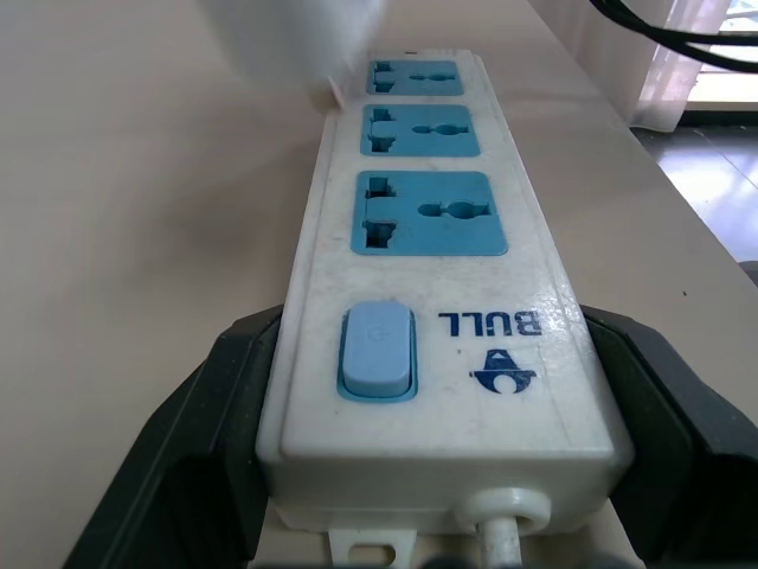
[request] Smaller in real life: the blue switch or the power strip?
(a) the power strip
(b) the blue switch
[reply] b
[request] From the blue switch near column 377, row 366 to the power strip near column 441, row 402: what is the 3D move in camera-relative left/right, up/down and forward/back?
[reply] Right by 0.010 meters; down by 0.005 meters; back by 0.000 meters
